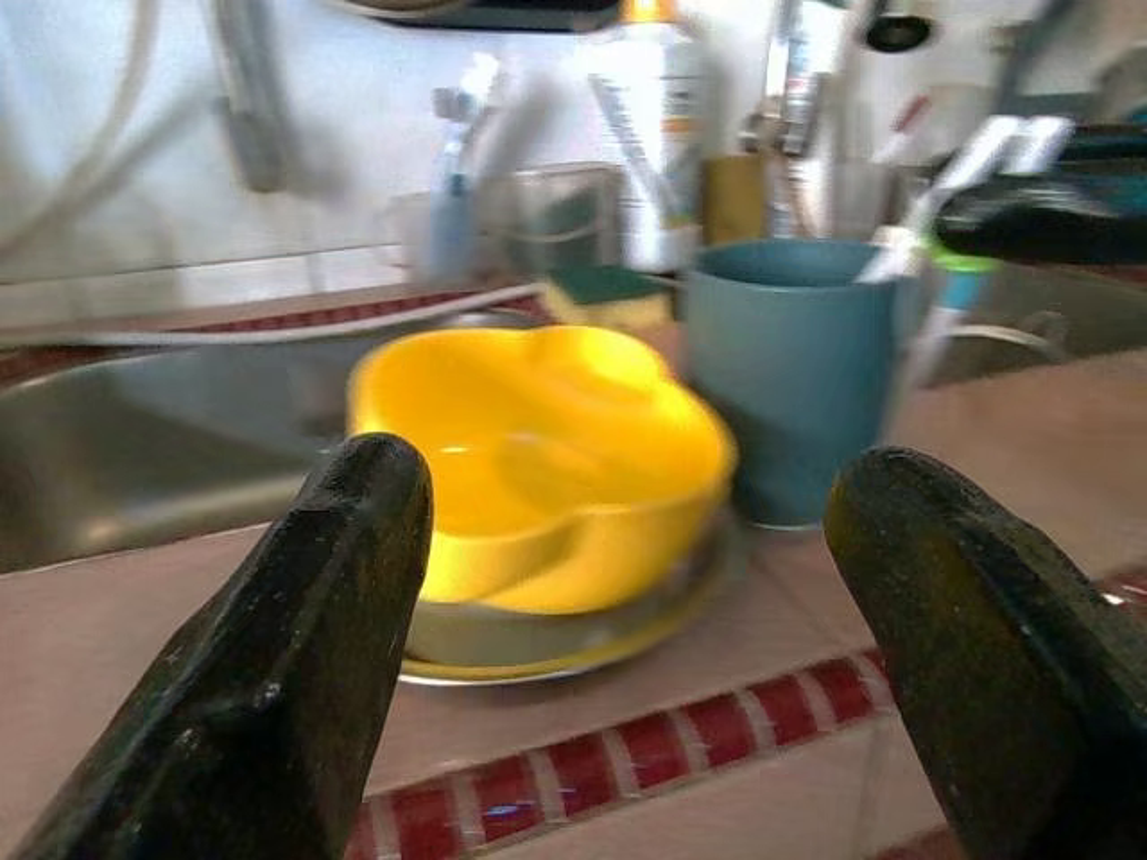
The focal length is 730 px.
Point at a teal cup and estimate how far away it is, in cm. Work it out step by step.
Pixel: (791, 341)
Endpoints: (692, 384), (891, 384)
Apparent span = 891 - 692 = 199 px
Real span ~ 6.8 cm
Depth = focal length * real span / apparent span = 730 * 6.8 / 199 = 24.9 cm
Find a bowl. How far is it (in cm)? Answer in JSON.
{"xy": [583, 466], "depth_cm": 26.8}
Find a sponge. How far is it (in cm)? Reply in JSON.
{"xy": [612, 296], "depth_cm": 51.4}
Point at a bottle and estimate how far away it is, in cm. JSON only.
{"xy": [647, 67], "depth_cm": 59.1}
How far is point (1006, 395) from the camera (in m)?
0.385
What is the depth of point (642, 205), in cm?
63.5
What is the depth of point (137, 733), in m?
0.055
